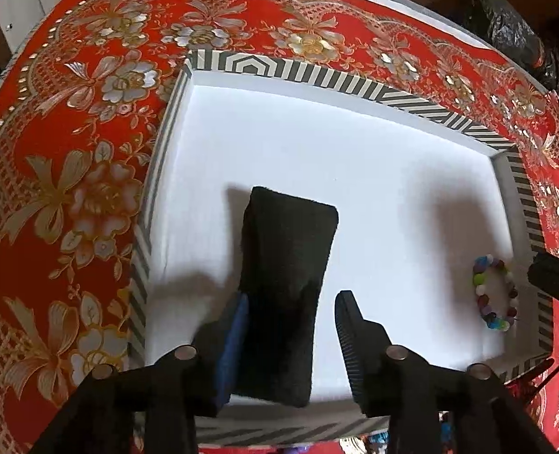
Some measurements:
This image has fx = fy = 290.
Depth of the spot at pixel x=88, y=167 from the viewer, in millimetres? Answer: 158 mm
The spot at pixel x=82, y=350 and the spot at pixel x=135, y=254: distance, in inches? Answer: 3.0 in
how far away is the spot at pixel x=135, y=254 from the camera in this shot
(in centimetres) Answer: 11.6 cm
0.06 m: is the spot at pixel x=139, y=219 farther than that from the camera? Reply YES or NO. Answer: YES
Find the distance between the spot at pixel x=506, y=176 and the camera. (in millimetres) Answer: 236 mm
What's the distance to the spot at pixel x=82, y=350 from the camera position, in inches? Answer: 4.9 in
